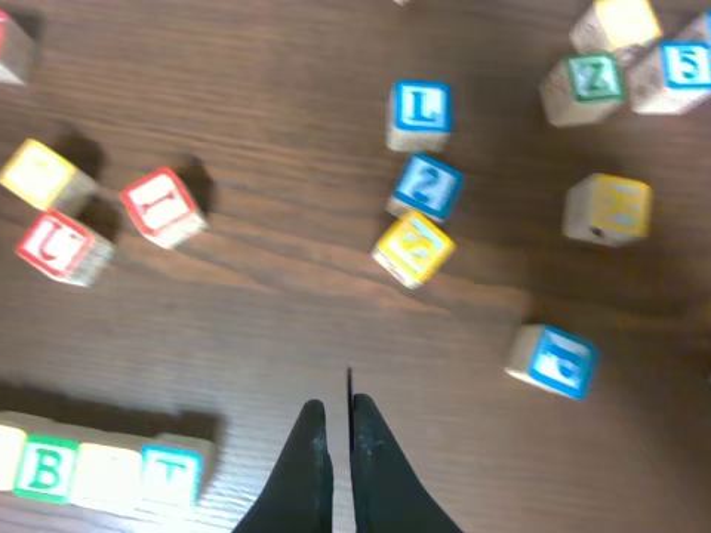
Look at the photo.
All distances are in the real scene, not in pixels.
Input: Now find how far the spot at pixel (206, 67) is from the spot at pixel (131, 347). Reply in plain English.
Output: 179 mm
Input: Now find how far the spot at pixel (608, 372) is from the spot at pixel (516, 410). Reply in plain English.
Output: 60 mm
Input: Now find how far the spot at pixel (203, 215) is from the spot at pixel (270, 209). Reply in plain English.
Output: 40 mm
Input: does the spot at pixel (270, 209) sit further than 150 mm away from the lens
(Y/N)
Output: Y.
